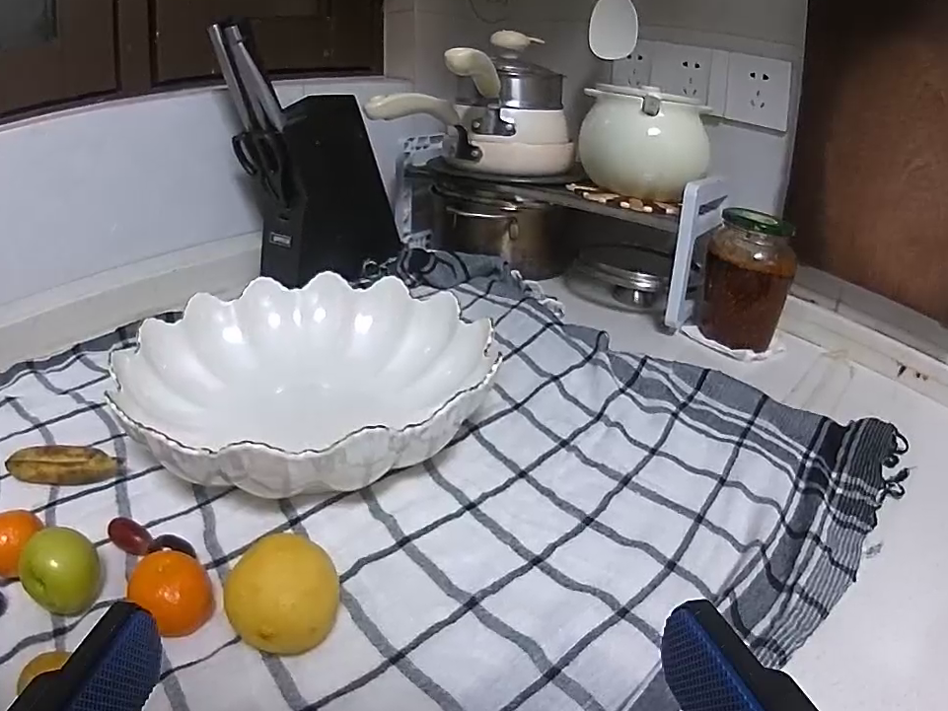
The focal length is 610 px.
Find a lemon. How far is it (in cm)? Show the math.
Pixel: (283, 587)
Edge pixels: (236, 564), (332, 627)
Size in the image = √((332 − 236)² + (627 − 564)²) = 115 px
Actual size ≈ 5.3 cm
Distance from the camera = focal length × actual size ÷ size in the image = 610 × 5.3 ÷ 115 = 28.1 cm
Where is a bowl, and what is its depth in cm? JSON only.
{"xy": [322, 387], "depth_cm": 50.5}
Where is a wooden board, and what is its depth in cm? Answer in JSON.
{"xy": [881, 124], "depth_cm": 45.1}
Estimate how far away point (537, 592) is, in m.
0.320
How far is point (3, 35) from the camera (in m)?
0.456
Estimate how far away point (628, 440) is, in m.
0.445
